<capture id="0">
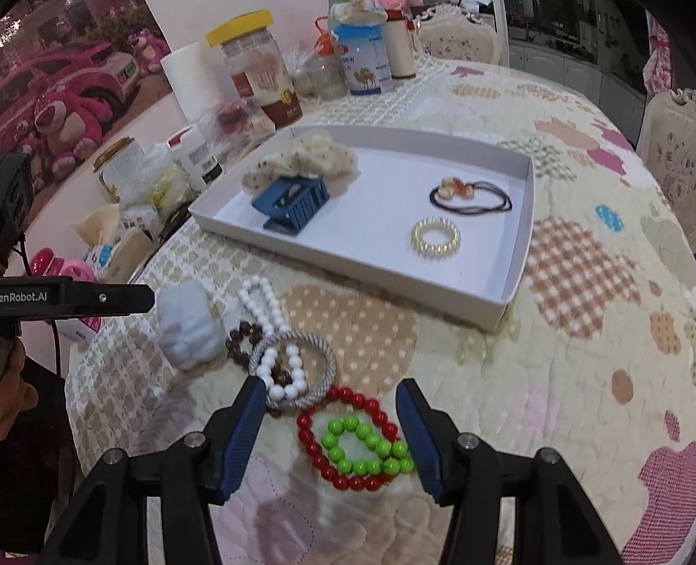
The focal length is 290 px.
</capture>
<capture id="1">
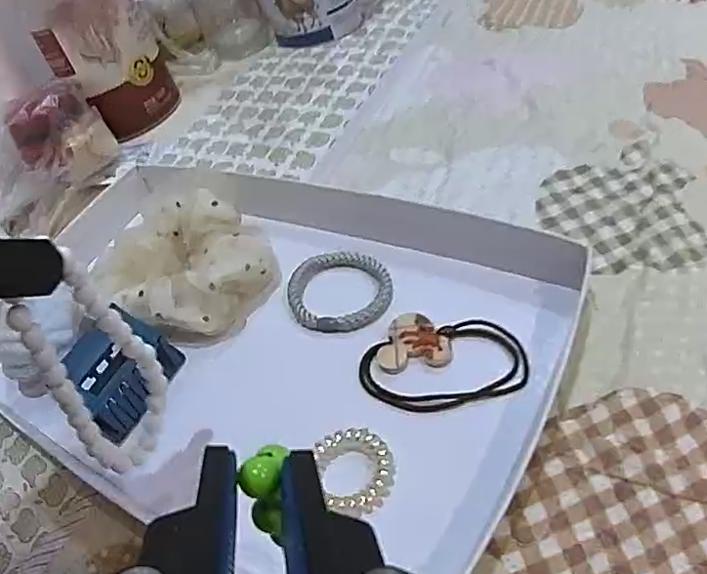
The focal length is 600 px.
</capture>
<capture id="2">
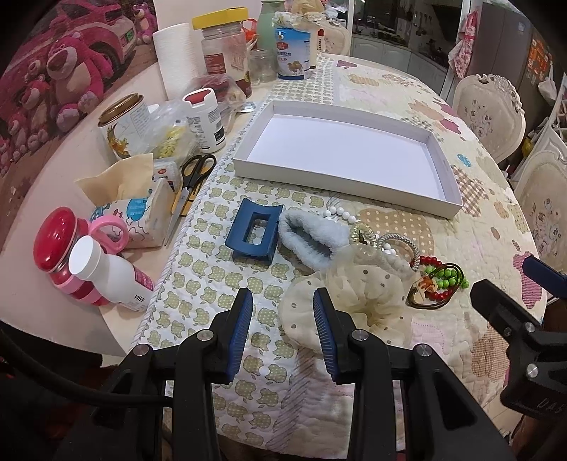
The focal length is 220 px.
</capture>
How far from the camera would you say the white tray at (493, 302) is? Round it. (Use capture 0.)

6 in.

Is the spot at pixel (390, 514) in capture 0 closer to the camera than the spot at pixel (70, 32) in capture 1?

Yes.

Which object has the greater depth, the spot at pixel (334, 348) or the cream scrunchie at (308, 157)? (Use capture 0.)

The cream scrunchie at (308, 157).

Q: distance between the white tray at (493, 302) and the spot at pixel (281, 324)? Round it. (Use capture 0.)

6 in.

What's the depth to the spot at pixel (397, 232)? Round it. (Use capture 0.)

10 in.

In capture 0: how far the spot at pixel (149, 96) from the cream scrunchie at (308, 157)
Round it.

16 in.

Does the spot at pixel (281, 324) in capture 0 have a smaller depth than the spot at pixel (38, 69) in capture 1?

Yes.

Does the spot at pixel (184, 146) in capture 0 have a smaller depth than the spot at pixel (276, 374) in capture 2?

No.

